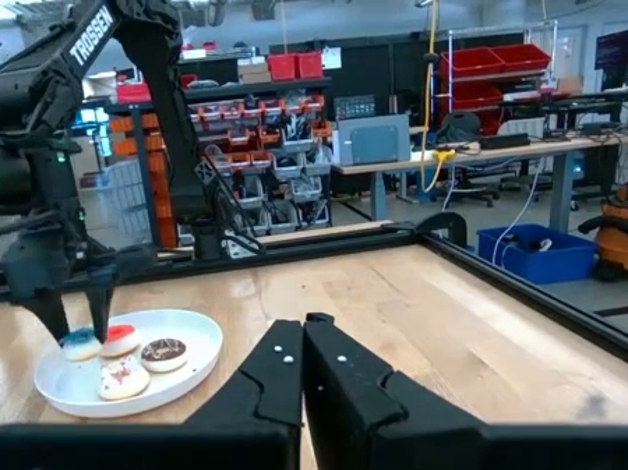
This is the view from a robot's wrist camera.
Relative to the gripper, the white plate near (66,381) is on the left.
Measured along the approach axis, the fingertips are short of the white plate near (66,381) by 0.286 m.
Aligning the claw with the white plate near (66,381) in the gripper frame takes 0.204 m left and 0.229 m down.
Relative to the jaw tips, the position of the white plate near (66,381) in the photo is lower.
